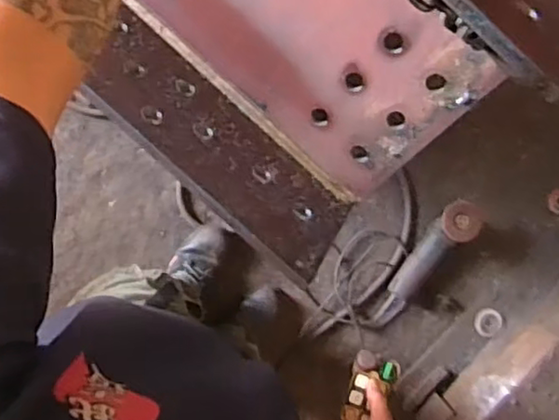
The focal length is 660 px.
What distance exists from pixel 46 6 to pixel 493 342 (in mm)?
1401

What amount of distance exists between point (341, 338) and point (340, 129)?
77.8 cm

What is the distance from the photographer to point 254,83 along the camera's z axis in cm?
92.1

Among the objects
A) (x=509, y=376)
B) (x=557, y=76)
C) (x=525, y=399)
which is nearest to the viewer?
(x=525, y=399)

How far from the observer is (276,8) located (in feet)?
2.740

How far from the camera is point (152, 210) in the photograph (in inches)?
58.73

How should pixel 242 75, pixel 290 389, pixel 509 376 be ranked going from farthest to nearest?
1. pixel 290 389
2. pixel 509 376
3. pixel 242 75

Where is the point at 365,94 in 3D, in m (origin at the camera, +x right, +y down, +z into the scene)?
(0.112, -0.152, 0.863)

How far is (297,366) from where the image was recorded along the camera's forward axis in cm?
154.7

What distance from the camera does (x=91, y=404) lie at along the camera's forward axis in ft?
0.903

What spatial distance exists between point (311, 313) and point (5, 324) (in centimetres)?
131.5

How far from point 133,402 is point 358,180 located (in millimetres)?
678

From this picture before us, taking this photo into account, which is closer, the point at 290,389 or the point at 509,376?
the point at 509,376

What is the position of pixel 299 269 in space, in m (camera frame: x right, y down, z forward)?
(0.025, 0.076, 0.832)

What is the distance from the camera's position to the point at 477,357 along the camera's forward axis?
154.7 cm

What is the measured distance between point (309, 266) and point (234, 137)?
0.203 meters

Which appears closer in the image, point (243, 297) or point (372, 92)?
point (372, 92)

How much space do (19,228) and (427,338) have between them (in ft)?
4.652

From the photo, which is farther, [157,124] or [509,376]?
[509,376]

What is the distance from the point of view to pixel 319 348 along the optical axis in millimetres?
1566

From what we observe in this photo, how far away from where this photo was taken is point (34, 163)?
32.2cm

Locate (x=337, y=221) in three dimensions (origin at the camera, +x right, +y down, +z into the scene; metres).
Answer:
(0.079, 0.016, 0.908)

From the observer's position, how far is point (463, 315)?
5.005 feet
